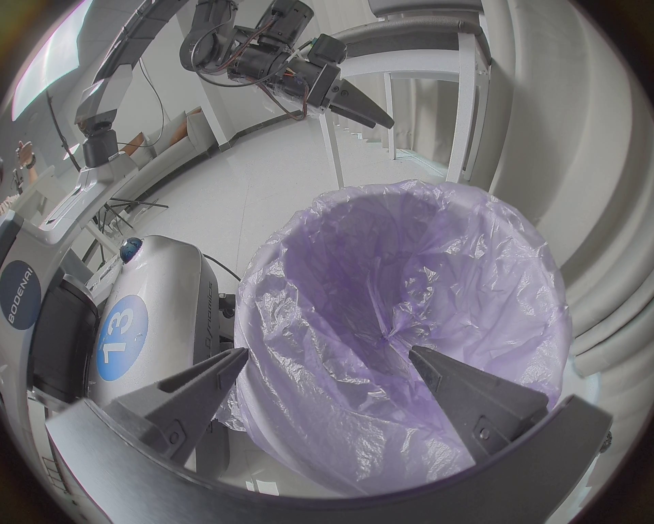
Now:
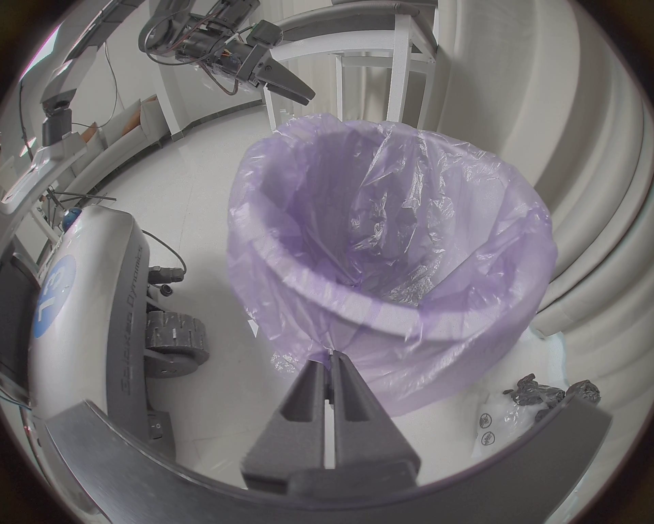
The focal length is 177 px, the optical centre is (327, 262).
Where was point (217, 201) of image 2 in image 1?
[272, 218]
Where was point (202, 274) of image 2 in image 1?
hidden
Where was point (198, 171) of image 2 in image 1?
[249, 185]
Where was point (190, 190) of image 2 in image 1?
[243, 205]
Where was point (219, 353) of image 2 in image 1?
hidden
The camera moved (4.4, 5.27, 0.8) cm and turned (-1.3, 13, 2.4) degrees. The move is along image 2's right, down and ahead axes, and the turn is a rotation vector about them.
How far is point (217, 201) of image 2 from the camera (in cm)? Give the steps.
In image 1: (272, 218)
Lens distortion: too large to triangulate
Depth: about 51.7 cm
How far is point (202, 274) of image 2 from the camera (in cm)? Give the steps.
In image 1: hidden, so can't triangulate
Depth: about 34.6 cm
